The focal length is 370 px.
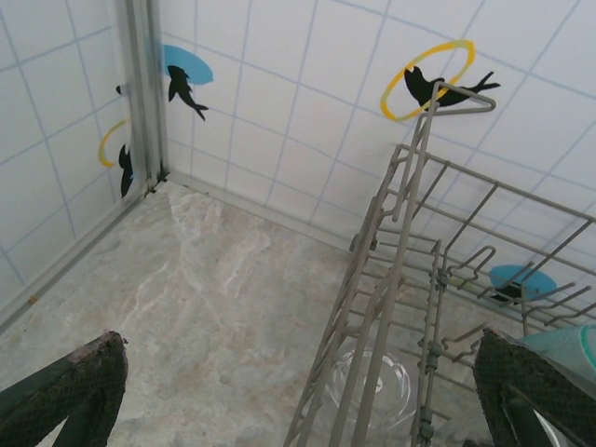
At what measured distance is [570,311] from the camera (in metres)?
0.502

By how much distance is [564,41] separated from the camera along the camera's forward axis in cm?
32.2

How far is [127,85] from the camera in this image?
46.4 centimetres

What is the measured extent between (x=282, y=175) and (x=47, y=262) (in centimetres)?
32.4

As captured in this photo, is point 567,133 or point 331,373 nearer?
point 331,373

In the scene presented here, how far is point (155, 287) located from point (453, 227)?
1.259ft

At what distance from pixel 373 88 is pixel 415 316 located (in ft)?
0.928

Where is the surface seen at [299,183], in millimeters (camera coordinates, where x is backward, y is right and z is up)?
(-523, 4, 59)

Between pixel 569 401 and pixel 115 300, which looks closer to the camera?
pixel 569 401

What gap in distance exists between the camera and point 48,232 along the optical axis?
0.436 meters

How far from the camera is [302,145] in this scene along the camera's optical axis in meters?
0.482

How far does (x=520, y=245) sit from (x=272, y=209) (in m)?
0.344

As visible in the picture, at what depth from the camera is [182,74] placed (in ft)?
1.539

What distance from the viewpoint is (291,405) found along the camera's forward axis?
14.27 inches

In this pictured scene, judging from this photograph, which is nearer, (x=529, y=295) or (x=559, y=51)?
(x=559, y=51)

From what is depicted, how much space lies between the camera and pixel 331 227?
557mm

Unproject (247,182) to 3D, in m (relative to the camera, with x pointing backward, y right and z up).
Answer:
(-0.555, -0.075, 0.064)
